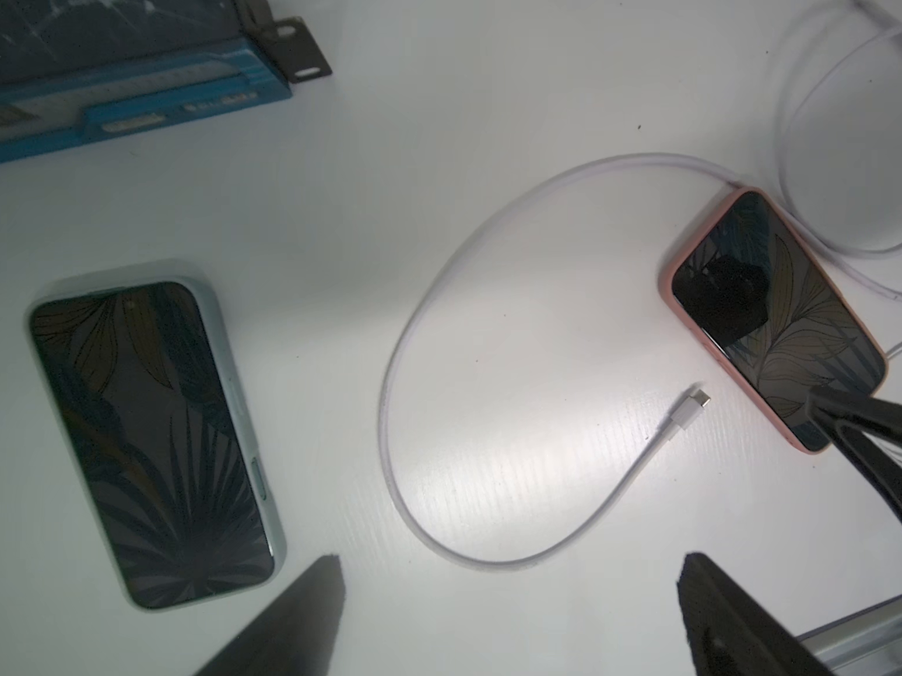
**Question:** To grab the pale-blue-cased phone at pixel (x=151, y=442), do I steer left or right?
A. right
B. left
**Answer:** B

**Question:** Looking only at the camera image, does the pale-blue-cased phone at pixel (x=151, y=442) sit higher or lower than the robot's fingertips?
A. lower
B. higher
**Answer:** B

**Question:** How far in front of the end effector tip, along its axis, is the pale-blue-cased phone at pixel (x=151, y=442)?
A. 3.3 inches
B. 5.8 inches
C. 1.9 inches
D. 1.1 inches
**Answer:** A

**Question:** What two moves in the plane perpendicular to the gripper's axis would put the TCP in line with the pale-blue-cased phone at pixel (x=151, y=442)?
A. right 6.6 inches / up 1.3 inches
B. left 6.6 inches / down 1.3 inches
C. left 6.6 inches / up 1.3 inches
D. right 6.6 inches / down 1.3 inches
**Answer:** B

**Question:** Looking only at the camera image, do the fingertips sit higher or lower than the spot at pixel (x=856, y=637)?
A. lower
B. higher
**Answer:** B

